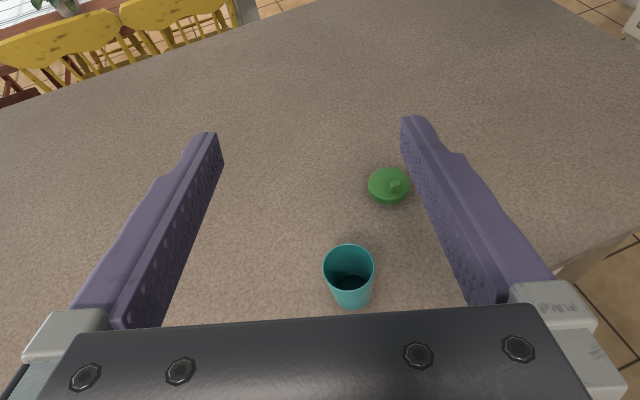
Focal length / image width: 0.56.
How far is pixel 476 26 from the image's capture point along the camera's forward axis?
84.8 centimetres

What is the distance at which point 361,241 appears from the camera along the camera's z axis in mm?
578

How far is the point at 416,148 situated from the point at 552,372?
0.313 ft

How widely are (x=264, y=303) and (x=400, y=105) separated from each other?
1.520 ft

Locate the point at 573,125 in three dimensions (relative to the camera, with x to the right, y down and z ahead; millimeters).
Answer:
(450, -132, 651)

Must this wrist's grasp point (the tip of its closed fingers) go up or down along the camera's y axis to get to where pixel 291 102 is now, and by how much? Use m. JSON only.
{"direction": "up", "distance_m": 0.182}

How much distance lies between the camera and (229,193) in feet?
2.189

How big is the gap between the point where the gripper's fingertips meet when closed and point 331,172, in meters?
0.499

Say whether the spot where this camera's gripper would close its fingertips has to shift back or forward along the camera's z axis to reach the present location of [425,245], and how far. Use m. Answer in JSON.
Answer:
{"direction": "forward", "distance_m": 0.394}

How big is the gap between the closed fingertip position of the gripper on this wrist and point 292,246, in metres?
0.437

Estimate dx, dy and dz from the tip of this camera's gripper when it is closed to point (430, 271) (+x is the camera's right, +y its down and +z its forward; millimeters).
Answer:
(166, 131, 370)

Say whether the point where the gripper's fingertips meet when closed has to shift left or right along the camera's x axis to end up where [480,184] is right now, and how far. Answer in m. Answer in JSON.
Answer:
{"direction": "right", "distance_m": 0.053}

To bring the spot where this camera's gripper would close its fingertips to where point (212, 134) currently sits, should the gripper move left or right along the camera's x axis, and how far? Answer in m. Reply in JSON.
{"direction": "left", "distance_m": 0.042}

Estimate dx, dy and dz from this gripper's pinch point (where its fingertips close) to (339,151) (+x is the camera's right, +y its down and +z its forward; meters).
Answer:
(0.041, -0.064, 0.523)

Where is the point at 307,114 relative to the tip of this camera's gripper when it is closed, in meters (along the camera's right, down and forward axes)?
(-0.021, -0.150, 0.591)

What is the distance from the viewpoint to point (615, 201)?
0.559 m

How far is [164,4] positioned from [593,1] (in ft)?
8.482

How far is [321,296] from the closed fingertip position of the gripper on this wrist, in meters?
0.407

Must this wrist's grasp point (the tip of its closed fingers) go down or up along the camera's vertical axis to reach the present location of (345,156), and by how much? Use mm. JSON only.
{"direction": "up", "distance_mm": 54}

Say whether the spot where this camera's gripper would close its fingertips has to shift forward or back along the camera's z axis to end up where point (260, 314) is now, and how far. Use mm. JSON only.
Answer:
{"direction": "forward", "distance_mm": 367}
